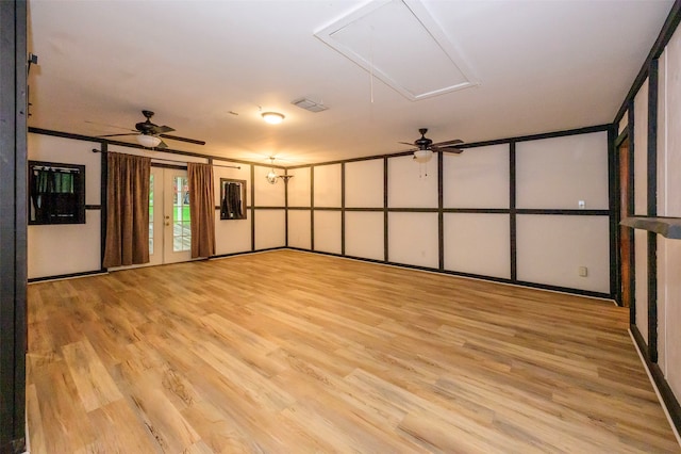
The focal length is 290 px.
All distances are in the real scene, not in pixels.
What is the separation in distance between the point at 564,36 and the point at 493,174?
344 centimetres

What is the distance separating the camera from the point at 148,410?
1881 millimetres

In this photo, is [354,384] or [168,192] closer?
[354,384]

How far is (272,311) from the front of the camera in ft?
12.1

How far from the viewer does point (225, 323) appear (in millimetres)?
3297

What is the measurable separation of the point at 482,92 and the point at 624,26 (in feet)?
4.02

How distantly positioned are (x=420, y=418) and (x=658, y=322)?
2.06 meters

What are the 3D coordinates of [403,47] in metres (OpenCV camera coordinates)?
(0.50, -1.41, 2.31)

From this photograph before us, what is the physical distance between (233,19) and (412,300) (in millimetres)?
3742

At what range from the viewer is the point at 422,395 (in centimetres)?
206

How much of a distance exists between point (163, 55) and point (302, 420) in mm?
2990

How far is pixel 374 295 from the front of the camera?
4.42 meters

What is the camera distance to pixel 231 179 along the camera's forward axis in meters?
7.68

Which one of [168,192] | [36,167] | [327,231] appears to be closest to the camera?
[36,167]

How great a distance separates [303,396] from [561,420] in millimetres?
1639

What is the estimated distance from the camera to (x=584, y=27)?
2.06m

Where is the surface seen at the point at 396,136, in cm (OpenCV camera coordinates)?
(98, -158, 520)

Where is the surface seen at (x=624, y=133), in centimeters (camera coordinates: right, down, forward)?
(333, -109, 346)

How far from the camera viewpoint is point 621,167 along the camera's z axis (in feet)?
13.0

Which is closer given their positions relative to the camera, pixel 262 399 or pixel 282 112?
pixel 262 399

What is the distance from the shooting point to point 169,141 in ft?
18.4

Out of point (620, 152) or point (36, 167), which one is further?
point (36, 167)

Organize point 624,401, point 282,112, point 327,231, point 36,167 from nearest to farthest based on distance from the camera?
point 624,401, point 282,112, point 36,167, point 327,231
